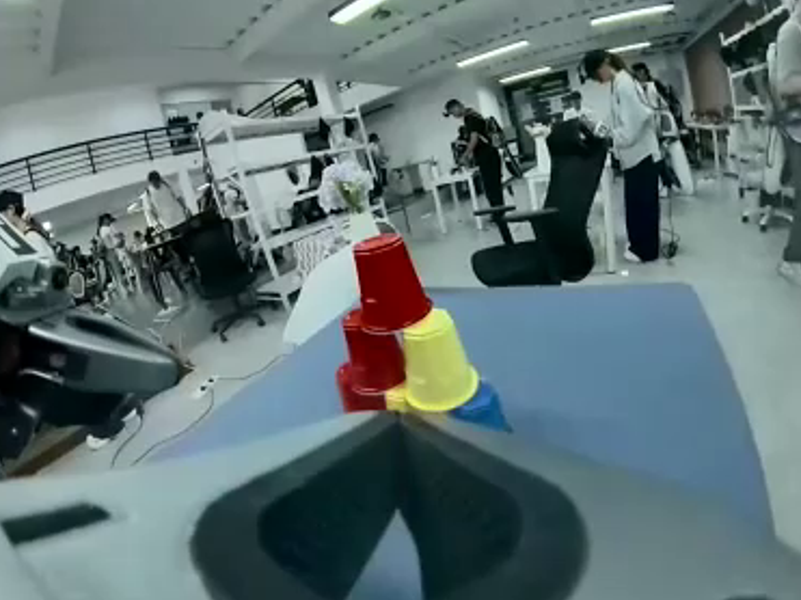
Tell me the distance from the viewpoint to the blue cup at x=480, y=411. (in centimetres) About 27.3 cm
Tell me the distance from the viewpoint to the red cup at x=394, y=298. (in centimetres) About 28.6 cm
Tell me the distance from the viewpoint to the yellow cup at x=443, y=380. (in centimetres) About 27.9 cm
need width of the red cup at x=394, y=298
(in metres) About 0.052 m
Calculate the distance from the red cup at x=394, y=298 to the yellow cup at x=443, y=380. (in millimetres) About 86 mm
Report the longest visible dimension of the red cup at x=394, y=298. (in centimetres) About 8.7 cm
